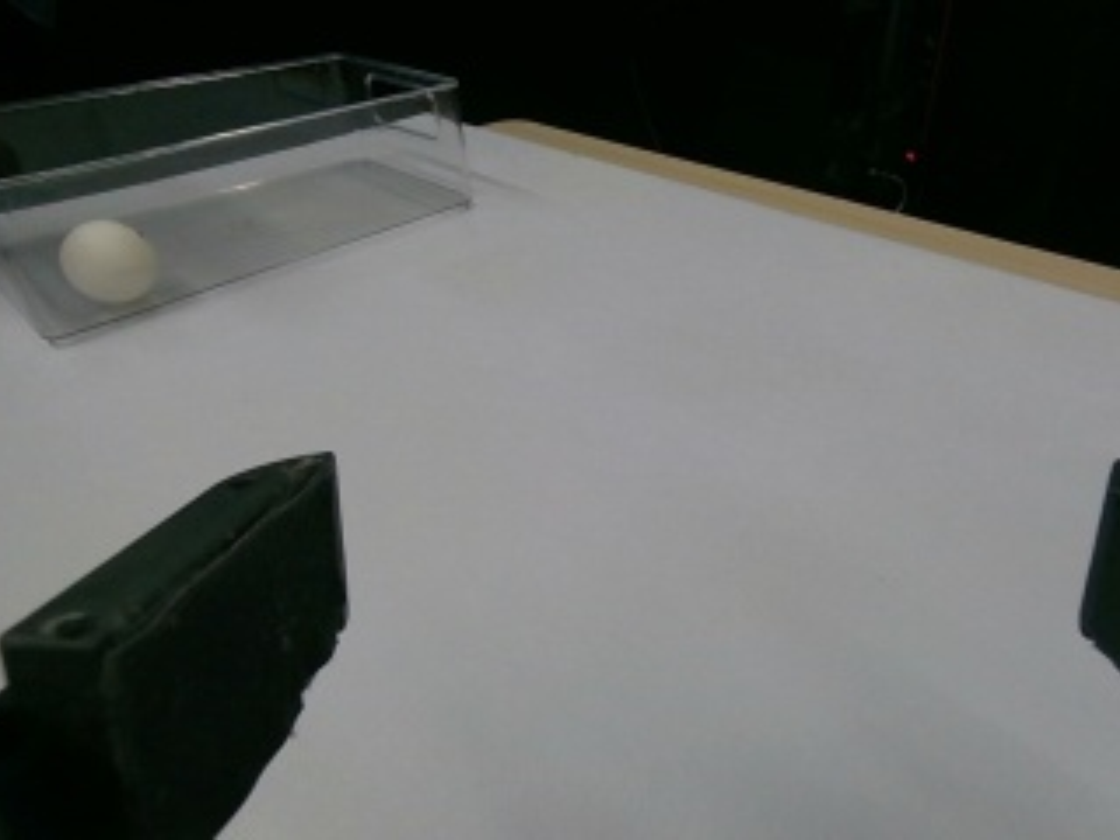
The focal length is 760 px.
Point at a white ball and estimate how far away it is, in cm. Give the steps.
Location: (110, 257)
Opposite edges: (108, 222), (108, 302)
Apparent size = 302 - 222 = 80 px
Actual size: about 4.0 cm
Depth = focal length * actual size / apparent size = 760 * 4.0 / 80 = 38.0 cm
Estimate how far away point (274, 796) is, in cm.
18.3
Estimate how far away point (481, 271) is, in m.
0.426
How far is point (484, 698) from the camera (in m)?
0.204
